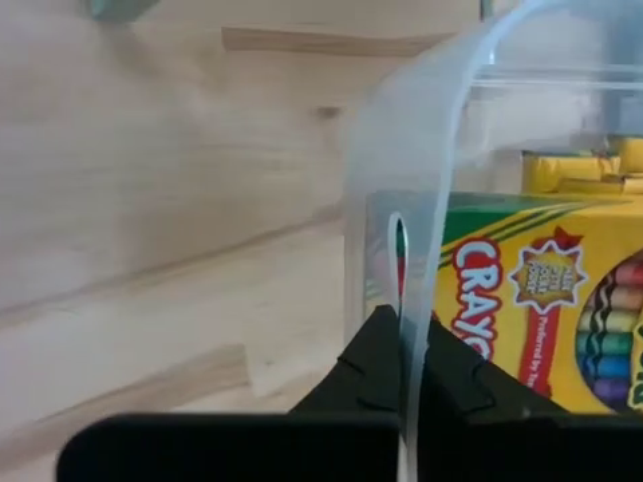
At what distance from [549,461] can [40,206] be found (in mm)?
224

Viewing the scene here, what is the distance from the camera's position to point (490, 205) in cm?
11.7

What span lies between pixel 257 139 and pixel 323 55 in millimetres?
73

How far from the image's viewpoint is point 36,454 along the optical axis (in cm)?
21.5

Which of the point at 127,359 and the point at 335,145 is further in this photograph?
the point at 335,145

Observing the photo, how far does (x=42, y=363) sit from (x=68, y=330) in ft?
0.06

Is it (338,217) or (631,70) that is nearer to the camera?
(631,70)

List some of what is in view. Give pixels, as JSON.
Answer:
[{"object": "clear plastic bin", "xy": [436, 174]}]

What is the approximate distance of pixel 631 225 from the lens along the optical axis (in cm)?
11.4

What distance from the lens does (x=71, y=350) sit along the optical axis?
218mm

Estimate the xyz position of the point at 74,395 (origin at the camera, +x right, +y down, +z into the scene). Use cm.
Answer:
(-12.1, 7.6, 22.1)

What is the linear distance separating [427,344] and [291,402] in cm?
24.6

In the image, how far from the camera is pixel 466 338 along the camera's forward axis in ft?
0.40

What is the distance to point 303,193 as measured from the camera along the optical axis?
28.7cm

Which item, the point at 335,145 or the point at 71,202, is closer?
the point at 71,202

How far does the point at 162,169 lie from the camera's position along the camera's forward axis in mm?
232

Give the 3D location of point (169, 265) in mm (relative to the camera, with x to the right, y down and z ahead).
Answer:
(-81, 13, 241)

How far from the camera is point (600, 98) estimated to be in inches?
5.97
